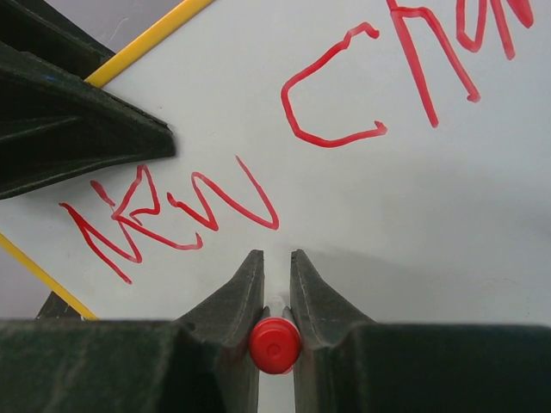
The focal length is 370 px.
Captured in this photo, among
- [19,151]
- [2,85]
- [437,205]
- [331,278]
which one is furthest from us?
[331,278]

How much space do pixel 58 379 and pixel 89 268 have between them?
197mm

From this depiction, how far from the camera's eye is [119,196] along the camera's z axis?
183mm

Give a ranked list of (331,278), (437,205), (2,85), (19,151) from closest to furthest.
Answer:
1. (2,85)
2. (19,151)
3. (437,205)
4. (331,278)

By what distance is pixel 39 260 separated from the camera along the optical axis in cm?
20.8

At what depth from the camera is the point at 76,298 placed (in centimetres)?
21.7

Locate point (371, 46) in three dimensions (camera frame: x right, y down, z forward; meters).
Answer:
(0.037, -0.061, 0.141)

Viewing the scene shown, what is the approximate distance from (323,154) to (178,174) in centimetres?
6.7

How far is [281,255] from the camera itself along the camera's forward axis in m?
0.19

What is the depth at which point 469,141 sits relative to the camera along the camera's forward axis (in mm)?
155

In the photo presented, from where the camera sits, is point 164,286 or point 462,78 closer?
point 462,78

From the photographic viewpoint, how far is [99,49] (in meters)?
0.16

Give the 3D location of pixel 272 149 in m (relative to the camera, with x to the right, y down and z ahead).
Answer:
(-0.001, -0.025, 0.164)

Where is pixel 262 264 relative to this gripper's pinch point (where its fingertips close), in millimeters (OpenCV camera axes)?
(-5, -1, -21)

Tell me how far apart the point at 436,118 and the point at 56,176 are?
6.27 inches

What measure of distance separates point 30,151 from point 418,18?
0.16 metres

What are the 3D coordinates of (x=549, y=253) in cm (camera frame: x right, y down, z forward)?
(13.2, 2.3, 17.5)

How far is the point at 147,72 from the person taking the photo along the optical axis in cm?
15.2

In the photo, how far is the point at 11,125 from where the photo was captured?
5.47 inches

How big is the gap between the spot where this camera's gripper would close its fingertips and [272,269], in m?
0.05

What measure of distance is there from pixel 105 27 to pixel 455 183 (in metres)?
0.60

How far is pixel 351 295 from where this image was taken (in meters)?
0.20

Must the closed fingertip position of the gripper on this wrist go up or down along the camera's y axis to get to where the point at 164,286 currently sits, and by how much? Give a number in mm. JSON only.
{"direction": "down", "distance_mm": 24}

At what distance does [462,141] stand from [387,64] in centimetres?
4.6

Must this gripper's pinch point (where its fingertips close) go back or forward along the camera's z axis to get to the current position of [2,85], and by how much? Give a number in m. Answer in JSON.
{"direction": "back", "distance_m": 0.021}

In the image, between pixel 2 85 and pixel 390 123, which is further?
pixel 390 123
